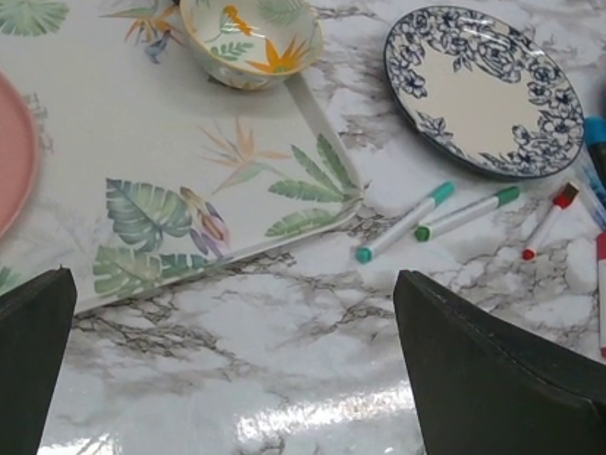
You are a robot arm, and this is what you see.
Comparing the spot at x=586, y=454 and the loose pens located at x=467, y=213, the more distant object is the loose pens located at x=467, y=213.
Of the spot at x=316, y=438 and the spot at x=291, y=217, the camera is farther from the spot at x=291, y=217.
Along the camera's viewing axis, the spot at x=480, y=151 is 21.5in out.
